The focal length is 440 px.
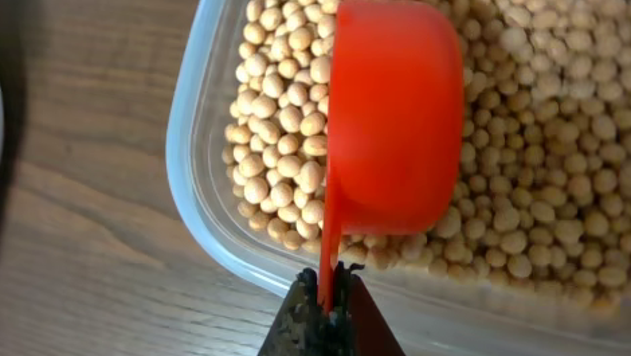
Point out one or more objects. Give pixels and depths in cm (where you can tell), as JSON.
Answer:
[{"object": "beans", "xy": [563, 121], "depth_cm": 12.6}, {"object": "clear tub", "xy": [192, 175]}, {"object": "red scoop", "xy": [394, 121], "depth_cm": 9.6}]

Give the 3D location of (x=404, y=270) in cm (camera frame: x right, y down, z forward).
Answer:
(2.7, 2.8, 13.3)

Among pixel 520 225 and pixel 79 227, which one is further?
pixel 79 227

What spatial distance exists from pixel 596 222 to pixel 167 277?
0.571 ft

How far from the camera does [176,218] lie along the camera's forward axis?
207mm

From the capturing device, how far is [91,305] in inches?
8.41

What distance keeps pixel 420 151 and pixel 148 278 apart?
0.526 ft

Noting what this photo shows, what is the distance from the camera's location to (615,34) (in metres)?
0.12

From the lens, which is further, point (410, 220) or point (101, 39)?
point (101, 39)

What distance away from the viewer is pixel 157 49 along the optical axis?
0.711 ft

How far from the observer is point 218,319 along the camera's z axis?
0.20 meters

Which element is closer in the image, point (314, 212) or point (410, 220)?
point (410, 220)

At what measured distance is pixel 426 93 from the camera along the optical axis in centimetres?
9.7

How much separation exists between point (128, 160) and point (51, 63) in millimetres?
74

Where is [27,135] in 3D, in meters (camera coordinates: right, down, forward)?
(-0.154, -0.023, 0.230)

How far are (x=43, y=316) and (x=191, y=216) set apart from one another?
150 millimetres

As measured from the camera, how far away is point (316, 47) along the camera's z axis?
13.2 cm

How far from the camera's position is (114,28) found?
0.22 meters
